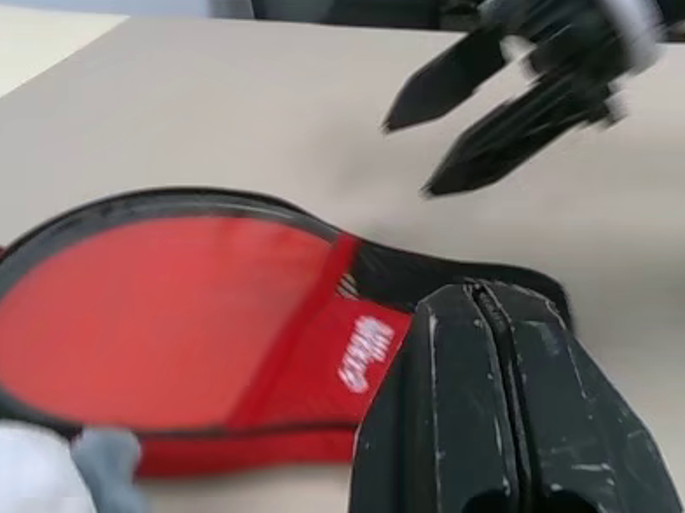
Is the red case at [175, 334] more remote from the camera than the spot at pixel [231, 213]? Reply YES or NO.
NO
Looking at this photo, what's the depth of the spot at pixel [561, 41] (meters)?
0.271 m
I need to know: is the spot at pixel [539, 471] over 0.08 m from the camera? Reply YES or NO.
NO
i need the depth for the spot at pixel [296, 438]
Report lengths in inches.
10.9 in
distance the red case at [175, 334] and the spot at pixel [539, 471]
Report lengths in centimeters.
28.7 cm
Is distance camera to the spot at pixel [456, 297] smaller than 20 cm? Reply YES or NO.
YES
